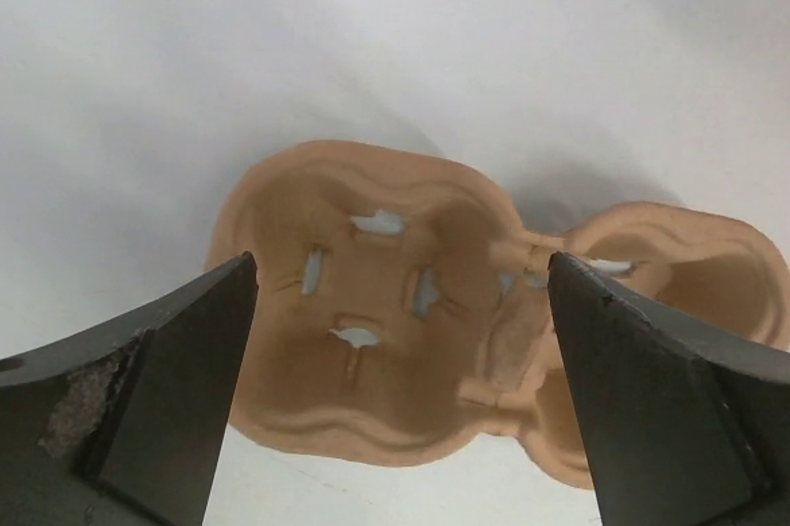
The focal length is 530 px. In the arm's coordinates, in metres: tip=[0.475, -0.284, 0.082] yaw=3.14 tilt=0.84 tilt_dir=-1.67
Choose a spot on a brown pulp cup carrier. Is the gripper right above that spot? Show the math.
Brown pulp cup carrier: at (403, 340)
Spot straight below the gripper: (384, 242)
Offset right in the image ≈ 0.007 m
Offset up in the image ≈ -0.039 m
Image right, in the arm's axes = (cos(yaw), sin(yaw)) = (cos(3.14), sin(3.14)) = (-1.000, 0.002)
Image up, in the arm's axes = (-sin(yaw), cos(yaw)) = (-0.002, -1.000)
Move = offset right · image right + offset up · image up = 0.007 · (-1.000, 0.002) + (-0.039) · (-0.002, -1.000) = (-0.007, 0.039) m
New position = tip + move = (0.475, -0.284) + (-0.007, 0.039) = (0.468, -0.245) m
Distance to move = √((-0.007)² + 0.039²) = 0.040 m
Lined up (within 0.02 m)? 0.040 ≥ 0.02, so no
